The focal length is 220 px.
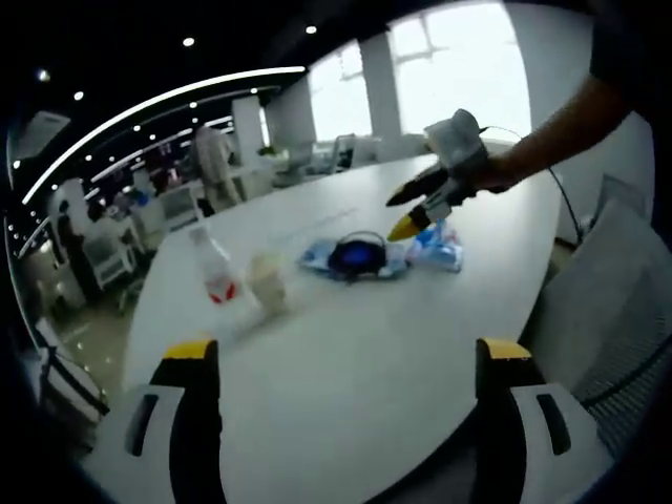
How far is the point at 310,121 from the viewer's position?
4.363 m

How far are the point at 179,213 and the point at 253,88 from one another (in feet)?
13.629

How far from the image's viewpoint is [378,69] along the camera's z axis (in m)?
2.422

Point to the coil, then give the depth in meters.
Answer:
(357,255), 0.431 meters

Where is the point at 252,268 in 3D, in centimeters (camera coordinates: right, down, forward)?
(-14.2, 2.9, 32.2)

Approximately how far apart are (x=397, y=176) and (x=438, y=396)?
1.026 meters

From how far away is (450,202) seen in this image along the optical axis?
26.2 cm

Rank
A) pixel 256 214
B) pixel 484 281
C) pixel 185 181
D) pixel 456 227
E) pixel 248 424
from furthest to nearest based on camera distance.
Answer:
pixel 185 181, pixel 256 214, pixel 456 227, pixel 484 281, pixel 248 424

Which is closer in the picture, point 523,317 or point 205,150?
point 523,317

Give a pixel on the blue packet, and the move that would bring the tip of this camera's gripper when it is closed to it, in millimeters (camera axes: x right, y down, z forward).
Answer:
(441, 247), offset (176, -54, 250)

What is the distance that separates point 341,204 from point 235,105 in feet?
18.674

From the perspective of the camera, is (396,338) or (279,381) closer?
(279,381)

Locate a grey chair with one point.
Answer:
[620, 315]

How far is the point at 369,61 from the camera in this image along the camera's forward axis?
2451 millimetres

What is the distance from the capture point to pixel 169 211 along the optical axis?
181.3 cm

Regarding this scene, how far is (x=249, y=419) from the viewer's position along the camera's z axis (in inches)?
7.09

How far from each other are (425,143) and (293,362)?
9.604 ft

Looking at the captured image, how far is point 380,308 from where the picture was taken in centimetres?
32.4

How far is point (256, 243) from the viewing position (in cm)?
58.9

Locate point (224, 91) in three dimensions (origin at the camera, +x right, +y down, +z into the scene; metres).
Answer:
(-2.808, -3.655, 3.641)
